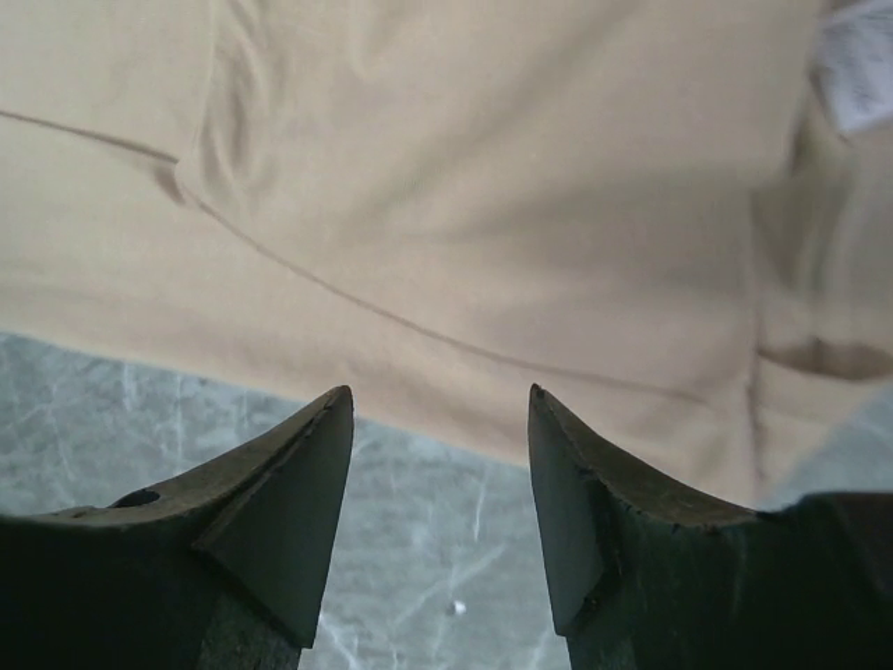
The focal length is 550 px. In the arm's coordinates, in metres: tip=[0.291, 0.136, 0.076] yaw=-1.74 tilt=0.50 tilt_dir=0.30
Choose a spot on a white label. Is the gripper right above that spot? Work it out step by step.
White label: at (857, 35)
Going straight down, the gripper lands at: (487, 310)
Offset right in the image: about 0.101 m
Offset up in the image: about 0.089 m
Image right, in the arm's axes = (cos(yaw), sin(yaw)) = (cos(-1.74), sin(-1.74)) = (-0.168, -0.986)
Image up, in the arm's axes = (-sin(yaw), cos(yaw)) = (0.986, -0.168)
Move = offset right * image right + offset up * image up = 0.101 * (-0.168, -0.986) + 0.089 * (0.986, -0.168) = (0.071, -0.115) m
Target = tip + move = (0.291, 0.136) + (0.071, -0.115) = (0.362, 0.021) m
Length of the move = sqrt(0.071^2 + (-0.115)^2) = 0.135 m
Lined up (within 0.02 m)? 0.135 >= 0.02, so no
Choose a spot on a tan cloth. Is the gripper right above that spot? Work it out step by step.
Tan cloth: at (438, 208)
Going straight down, the gripper lands at: (487, 310)
Offset right in the image: about -0.018 m
Offset up in the image: about 0.038 m
Image right, in the arm's axes = (cos(yaw), sin(yaw)) = (cos(-1.74), sin(-1.74)) = (-0.168, -0.986)
Image up, in the arm's axes = (-sin(yaw), cos(yaw)) = (0.986, -0.168)
Move = offset right * image right + offset up * image up = -0.018 * (-0.168, -0.986) + 0.038 * (0.986, -0.168) = (0.040, 0.011) m
Target = tip + move = (0.291, 0.136) + (0.040, 0.011) = (0.331, 0.147) m
Length of the move = sqrt(0.040^2 + 0.011^2) = 0.041 m
Lined up (within 0.02 m)? 0.041 >= 0.02, so no
